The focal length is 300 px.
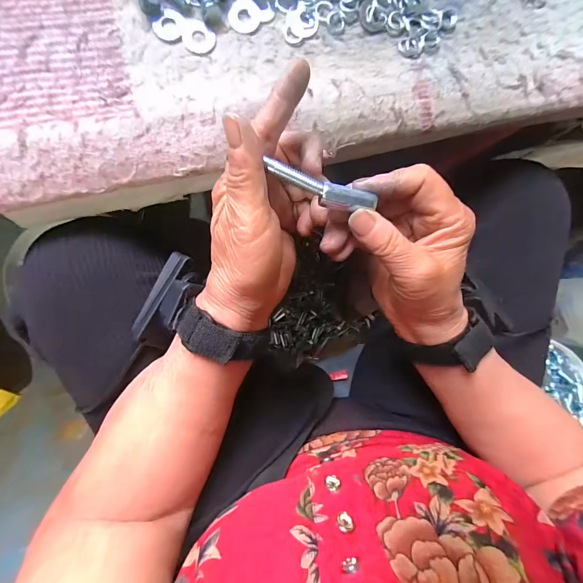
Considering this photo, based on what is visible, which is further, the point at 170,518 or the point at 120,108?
the point at 170,518

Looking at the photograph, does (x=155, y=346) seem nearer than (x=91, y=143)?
No

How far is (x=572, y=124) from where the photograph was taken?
440mm

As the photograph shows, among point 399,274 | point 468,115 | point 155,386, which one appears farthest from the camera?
point 468,115

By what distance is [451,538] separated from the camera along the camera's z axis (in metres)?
0.177

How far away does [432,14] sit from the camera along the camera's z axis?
0.230 meters

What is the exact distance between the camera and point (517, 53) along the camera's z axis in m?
0.239

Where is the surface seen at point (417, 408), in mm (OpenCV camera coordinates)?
(134, 124, 322)

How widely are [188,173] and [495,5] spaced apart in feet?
0.898

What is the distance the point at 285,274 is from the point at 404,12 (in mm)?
215

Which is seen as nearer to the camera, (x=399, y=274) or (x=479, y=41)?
(x=399, y=274)

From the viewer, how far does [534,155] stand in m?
0.523

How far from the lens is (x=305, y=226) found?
214mm

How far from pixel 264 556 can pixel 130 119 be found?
0.291 metres

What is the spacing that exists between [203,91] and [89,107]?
7.2cm

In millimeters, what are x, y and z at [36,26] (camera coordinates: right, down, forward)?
(-160, -166, 190)

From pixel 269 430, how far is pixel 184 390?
0.476 feet

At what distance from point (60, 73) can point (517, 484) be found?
42.9 centimetres

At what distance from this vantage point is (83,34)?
0.195 metres

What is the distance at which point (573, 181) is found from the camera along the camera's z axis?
2.324ft

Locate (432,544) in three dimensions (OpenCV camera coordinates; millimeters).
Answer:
(84, 151, 181)

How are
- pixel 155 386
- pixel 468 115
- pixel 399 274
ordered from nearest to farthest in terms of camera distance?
pixel 399 274 → pixel 155 386 → pixel 468 115

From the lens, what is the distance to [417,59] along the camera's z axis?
9.03 inches
